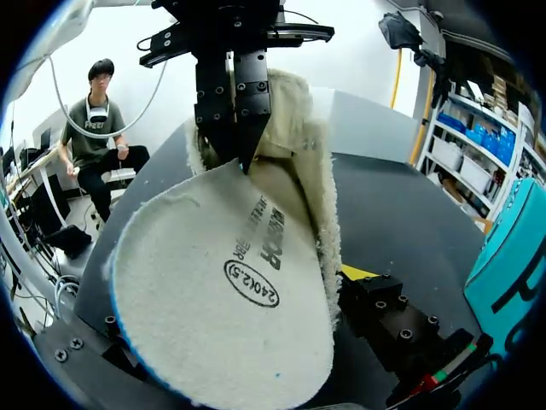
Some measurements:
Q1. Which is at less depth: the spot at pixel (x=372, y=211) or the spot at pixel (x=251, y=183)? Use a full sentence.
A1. Between the spot at pixel (x=372, y=211) and the spot at pixel (x=251, y=183), the one more in the foreground is the spot at pixel (x=251, y=183).

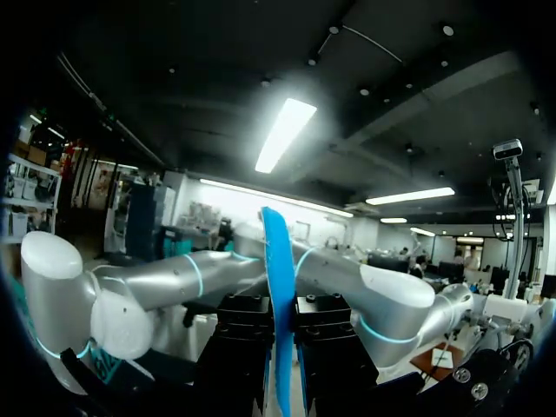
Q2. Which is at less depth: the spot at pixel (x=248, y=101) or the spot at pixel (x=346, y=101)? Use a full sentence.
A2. Between the spot at pixel (x=248, y=101) and the spot at pixel (x=346, y=101), the one more in the foreground is the spot at pixel (x=346, y=101).

